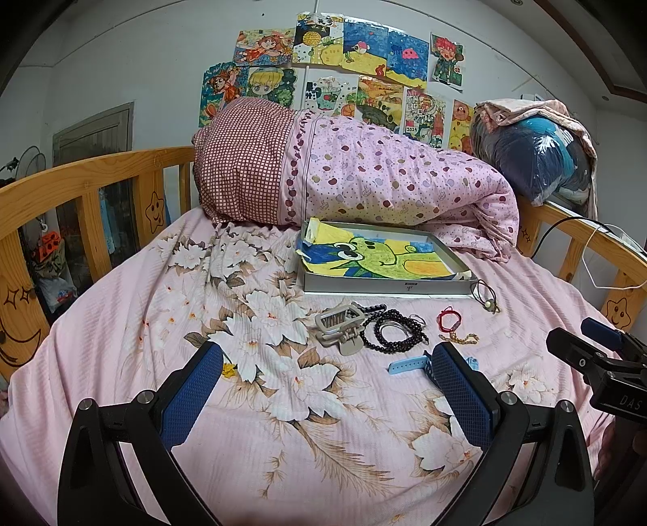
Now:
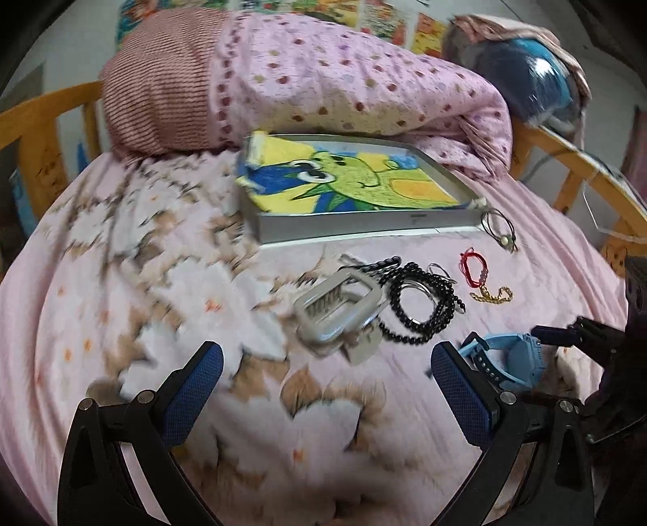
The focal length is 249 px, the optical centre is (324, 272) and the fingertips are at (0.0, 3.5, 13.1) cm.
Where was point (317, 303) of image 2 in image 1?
[328, 320]
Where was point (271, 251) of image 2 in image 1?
[310, 296]
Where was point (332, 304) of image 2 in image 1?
[338, 323]
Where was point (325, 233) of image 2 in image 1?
[345, 290]
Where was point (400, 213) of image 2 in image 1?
[398, 281]
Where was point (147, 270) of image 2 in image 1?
[234, 290]
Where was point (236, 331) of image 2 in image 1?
[282, 329]
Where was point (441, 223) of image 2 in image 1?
[434, 291]
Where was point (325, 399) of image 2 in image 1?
[320, 363]
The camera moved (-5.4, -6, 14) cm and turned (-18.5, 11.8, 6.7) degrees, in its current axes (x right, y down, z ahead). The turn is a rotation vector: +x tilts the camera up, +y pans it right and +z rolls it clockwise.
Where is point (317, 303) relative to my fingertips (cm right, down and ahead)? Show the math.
Match in image 1: (328, 320)
Lens distortion: small
Without the rotation = (328, 320) rotated by (18.5, -11.8, -6.7) degrees = (277, 241)
Parallax in y = 241 - 303 = -62 px
Pixels from centre = 241 - 272 = -31 px
Depth = (focal length * move down - pixels from centre * move ahead) / parallax = (249 * (-6) - (-31) * 14) / (-62) = (-1494 - (-434)) / (-62) = -1060 / (-62) = 17.1 cm
Right of the camera = (x - centre x) * depth / focal length = (317 - 324) * 17.1 / 249 = -0.5 cm
Down from the camera = (y - centre y) * depth / focal length = (303 - 272) * 17.1 / 249 = 2.1 cm
From the fingertips = (right, down, depth) - fingertips = (-0.5, 2.1, 17.1) - (0.0, 3.5, 13.1) = (-0.5, -1.4, 4.0) cm
If I closed now, would that point be between the fingertips? no
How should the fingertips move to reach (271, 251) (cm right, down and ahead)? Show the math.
Match in image 1: (310, 296)
Lens distortion: small
Without the rotation = (310, 296) rotated by (18.5, -11.8, -6.7) degrees = (254, 219)
Parallax in y = 219 - 251 = -32 px
Pixels from centre = 219 - 272 = -53 px
Depth = (focal length * move down - pixels from centre * move ahead) / parallax = (249 * (-6) - (-53) * 14) / (-32) = (-1494 - (-742)) / (-32) = -752 / (-32) = 23.5 cm
Right of the camera = (x - centre x) * depth / focal length = (271 - 324) * 23.5 / 249 = -5.0 cm
Down from the camera = (y - centre y) * depth / focal length = (251 - 272) * 23.5 / 249 = -2.0 cm
From the fingertips = (right, down, depth) - fingertips = (-5.0, -2.0, 23.5) - (0.0, 3.5, 13.1) = (-5.0, -5.5, 10.4) cm
If I closed now, would that point be between the fingertips? no
